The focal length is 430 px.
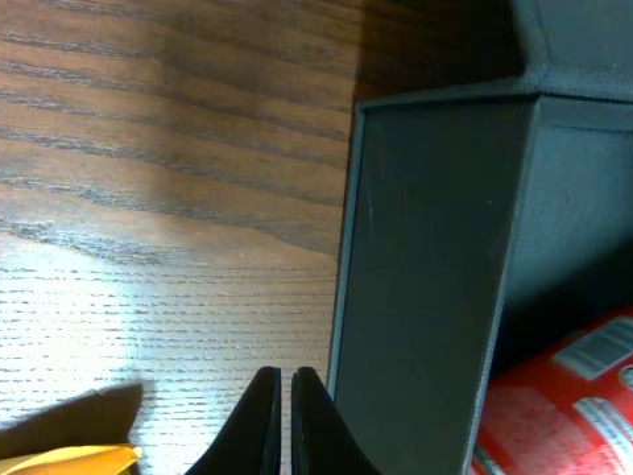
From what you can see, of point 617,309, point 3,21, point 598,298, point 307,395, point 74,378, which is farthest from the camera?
point 598,298

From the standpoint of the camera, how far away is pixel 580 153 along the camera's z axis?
189 millimetres

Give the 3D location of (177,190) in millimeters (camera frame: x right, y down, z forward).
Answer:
(-49, -17, 148)

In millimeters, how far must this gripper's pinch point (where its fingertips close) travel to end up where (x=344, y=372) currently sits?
84

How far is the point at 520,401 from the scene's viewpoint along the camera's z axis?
166mm

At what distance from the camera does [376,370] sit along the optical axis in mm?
148

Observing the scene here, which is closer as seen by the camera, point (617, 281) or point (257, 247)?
point (257, 247)

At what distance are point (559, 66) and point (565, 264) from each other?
5.66 inches

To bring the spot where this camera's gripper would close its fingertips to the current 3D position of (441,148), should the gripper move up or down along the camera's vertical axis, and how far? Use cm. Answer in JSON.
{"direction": "up", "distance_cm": 5.7}

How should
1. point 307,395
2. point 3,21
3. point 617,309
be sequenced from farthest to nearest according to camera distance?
point 617,309 > point 3,21 > point 307,395

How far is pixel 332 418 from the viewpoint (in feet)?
0.226

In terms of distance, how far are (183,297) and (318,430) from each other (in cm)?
10.6

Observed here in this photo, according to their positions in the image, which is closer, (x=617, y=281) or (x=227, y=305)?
(x=227, y=305)

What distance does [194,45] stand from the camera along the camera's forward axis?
0.139 metres

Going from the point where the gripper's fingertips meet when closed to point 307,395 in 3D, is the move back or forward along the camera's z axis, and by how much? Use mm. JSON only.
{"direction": "back", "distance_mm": 17}

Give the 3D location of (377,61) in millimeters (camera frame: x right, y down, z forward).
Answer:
(22, -65, 160)

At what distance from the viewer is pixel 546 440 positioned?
0.504 feet

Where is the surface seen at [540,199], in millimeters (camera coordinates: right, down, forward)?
(94, -16, 188)

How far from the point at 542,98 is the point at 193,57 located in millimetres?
106

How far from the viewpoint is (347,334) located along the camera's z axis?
17.1 cm

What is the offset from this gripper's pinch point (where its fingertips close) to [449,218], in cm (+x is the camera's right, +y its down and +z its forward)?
(4.1, -3.9, 1.5)

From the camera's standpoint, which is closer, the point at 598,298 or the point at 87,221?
the point at 87,221

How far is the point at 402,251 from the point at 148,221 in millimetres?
87

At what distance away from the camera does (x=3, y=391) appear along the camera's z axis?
0.144 m

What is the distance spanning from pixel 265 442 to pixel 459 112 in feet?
0.276

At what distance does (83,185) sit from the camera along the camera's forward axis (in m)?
0.138

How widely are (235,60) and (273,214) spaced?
56 mm
